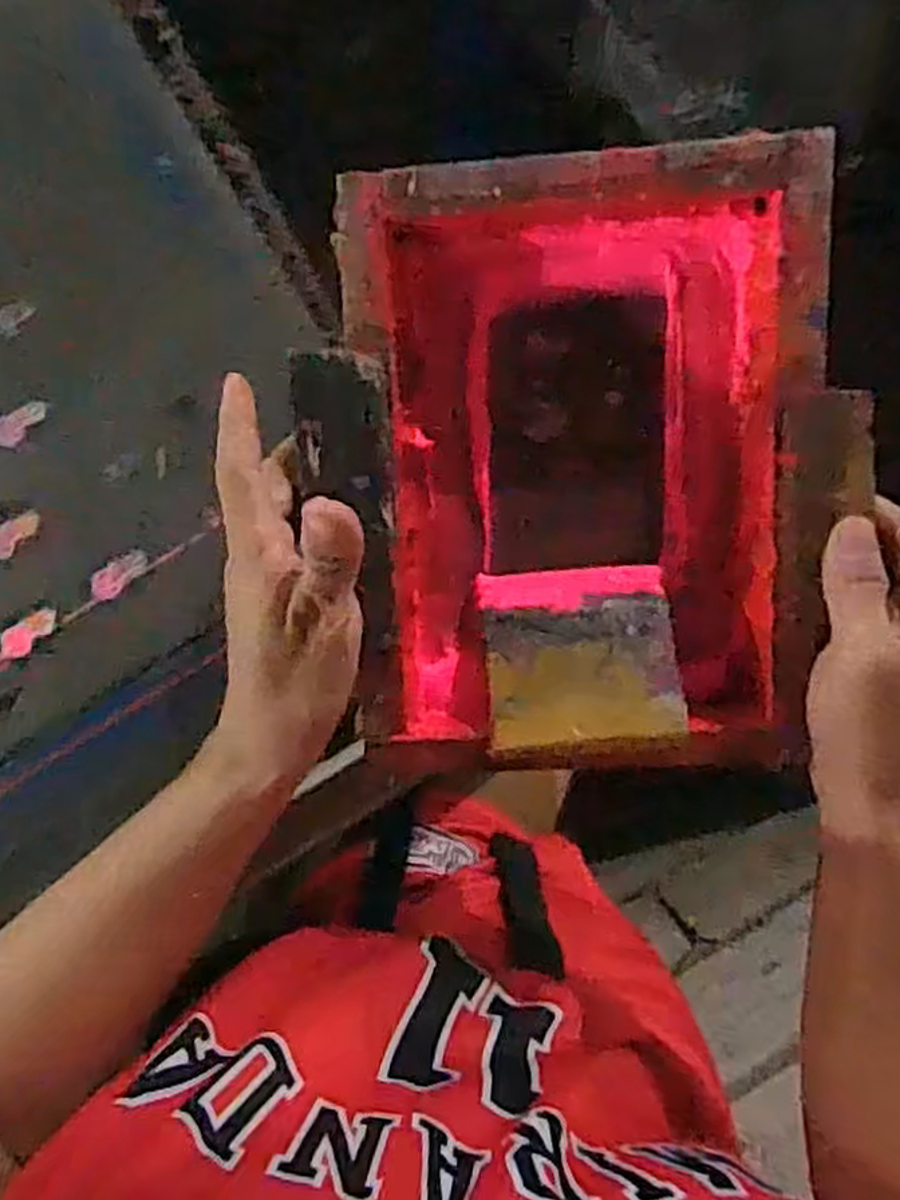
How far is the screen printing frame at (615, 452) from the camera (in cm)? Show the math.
Edge pixels: (583, 150), (579, 769)
True span: about 28.3 cm
Span in pixels = sqrt((583 - 579)^2 + (769 - 150)^2) = 619 px
Focal length: about 930 px
Distance = focal length * true span / span in pixels = 930 * 28.3 / 619 = 42.5 cm
